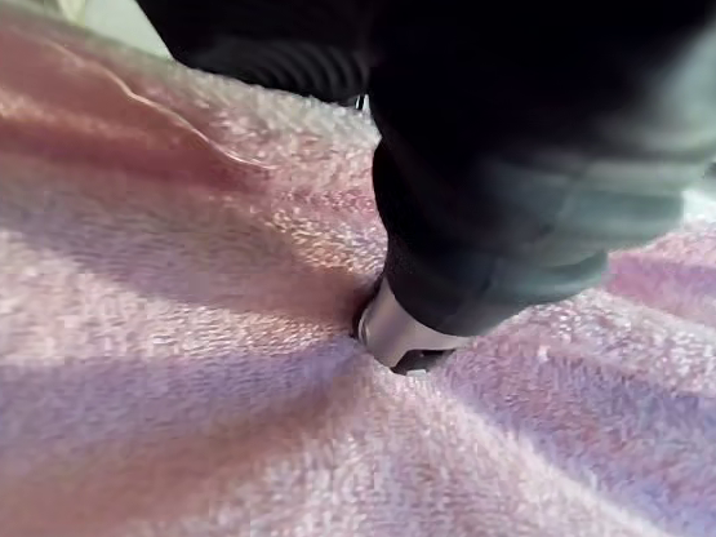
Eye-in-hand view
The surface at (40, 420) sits 116 millimeters from the camera.
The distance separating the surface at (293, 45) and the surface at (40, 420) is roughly 122 millimeters.
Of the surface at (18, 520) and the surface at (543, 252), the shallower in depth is the surface at (543, 252).
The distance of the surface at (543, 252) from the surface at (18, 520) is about 150 millimeters.
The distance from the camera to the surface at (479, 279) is 72 millimeters.
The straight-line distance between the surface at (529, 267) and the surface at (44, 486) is 141 millimeters.
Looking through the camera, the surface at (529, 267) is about 69 millimeters away.
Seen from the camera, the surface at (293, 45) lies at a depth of 81 millimeters.
